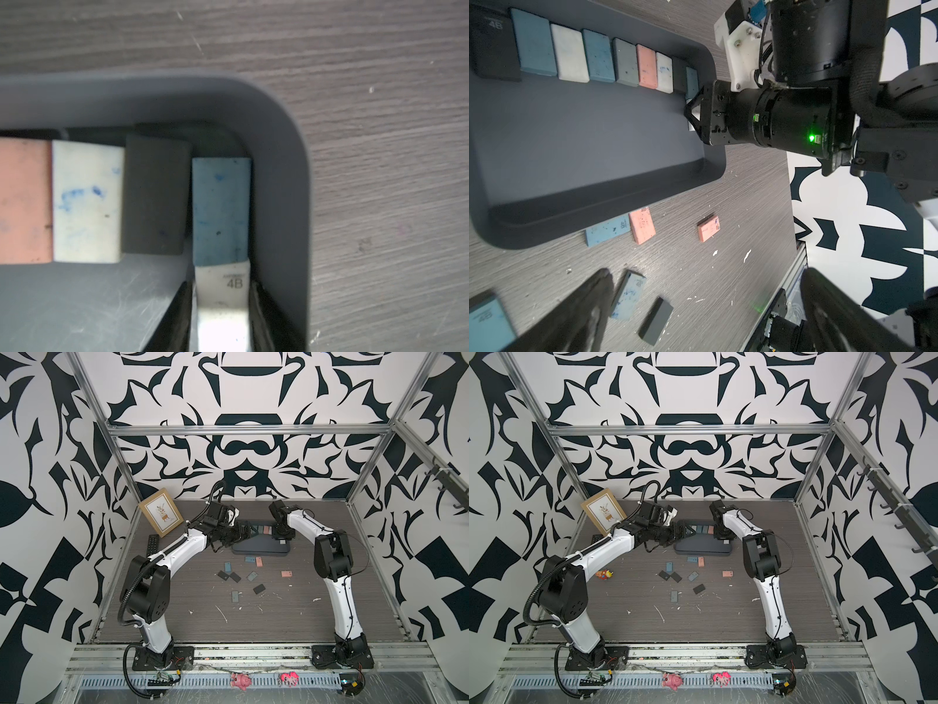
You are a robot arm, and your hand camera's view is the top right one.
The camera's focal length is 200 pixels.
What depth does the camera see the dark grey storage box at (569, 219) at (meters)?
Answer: 0.181 m
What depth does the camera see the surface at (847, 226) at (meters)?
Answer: 0.613 m
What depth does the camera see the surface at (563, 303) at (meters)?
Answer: 0.071 m
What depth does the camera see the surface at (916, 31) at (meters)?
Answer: 0.420 m
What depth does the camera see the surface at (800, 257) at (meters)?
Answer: 0.690 m
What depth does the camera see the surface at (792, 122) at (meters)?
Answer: 0.153 m
